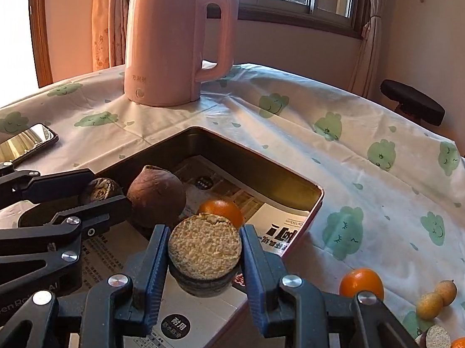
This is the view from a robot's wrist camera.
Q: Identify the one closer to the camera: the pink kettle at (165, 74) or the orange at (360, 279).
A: The orange
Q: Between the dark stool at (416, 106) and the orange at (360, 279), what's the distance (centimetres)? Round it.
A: Approx. 192 cm
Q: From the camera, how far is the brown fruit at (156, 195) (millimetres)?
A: Approx. 186 mm
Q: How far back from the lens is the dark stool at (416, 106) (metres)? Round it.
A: Approx. 1.33 m
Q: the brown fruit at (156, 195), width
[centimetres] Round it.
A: Approx. 4 cm
